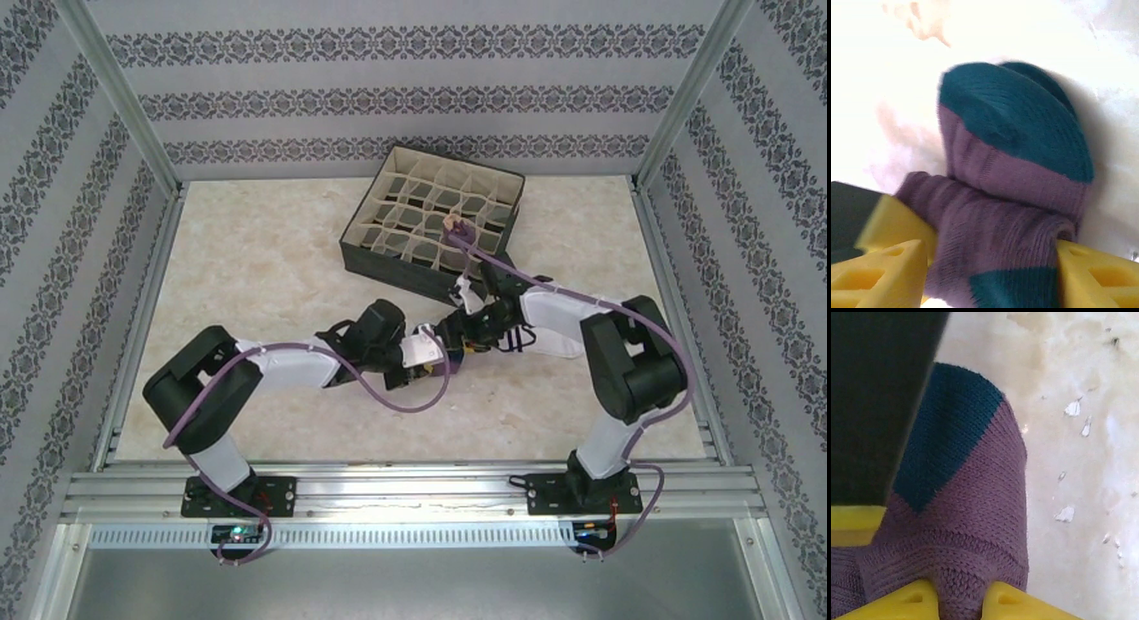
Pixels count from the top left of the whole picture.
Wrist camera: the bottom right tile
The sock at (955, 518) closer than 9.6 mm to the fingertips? No.
